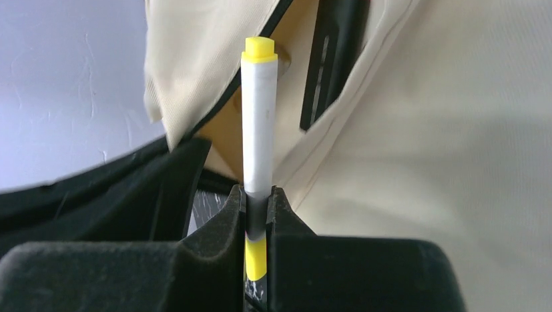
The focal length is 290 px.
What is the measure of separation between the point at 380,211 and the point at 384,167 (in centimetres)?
2.8

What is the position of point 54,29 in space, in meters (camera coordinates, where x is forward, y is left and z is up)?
(0.531, 0.410, 0.234)

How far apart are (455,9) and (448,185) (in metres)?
0.08

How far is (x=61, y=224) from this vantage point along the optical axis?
0.13 m

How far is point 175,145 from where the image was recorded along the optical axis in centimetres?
16.1

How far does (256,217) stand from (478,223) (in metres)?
0.10

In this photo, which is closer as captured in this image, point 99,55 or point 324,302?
point 324,302

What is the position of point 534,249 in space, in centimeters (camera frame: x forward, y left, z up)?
(11.0, -10.0, -3.6)

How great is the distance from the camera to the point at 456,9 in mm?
112

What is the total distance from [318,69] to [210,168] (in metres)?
0.10

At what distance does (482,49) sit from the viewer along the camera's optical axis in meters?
0.11

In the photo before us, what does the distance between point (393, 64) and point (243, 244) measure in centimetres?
11.2

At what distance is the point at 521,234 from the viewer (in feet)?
0.38

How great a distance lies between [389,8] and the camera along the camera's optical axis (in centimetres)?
12.1

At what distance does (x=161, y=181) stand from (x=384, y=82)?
126mm

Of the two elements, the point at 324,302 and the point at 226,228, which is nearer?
the point at 324,302

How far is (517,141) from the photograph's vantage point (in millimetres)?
109

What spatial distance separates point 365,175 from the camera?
6.72 inches

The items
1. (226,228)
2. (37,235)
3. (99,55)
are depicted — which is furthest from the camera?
(99,55)

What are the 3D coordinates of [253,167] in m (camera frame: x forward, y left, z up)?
(0.114, 0.009, -0.004)

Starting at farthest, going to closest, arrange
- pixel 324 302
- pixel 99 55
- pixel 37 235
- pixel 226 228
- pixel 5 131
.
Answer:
pixel 99 55, pixel 5 131, pixel 37 235, pixel 226 228, pixel 324 302

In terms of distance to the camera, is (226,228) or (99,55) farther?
(99,55)

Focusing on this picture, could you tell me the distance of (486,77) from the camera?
11.2 cm
